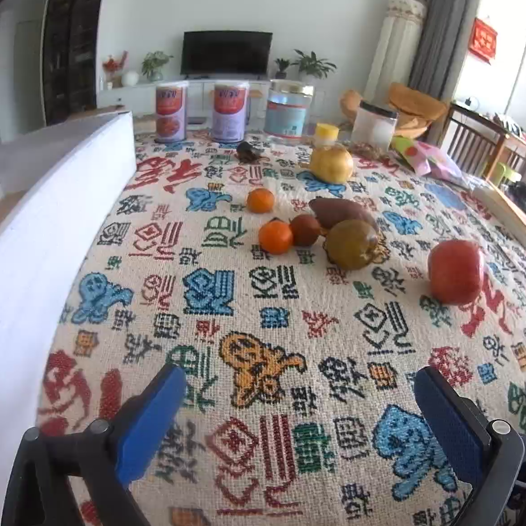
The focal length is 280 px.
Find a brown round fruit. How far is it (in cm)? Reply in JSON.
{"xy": [304, 229], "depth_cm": 26.6}
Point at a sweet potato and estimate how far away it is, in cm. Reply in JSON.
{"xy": [340, 210], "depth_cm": 28.6}
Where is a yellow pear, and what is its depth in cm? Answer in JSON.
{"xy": [332, 164], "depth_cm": 36.7}
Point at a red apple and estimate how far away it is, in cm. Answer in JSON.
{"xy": [456, 271], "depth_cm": 22.5}
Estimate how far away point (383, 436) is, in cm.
16.2
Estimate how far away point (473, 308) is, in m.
0.266
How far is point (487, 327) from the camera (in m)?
0.250
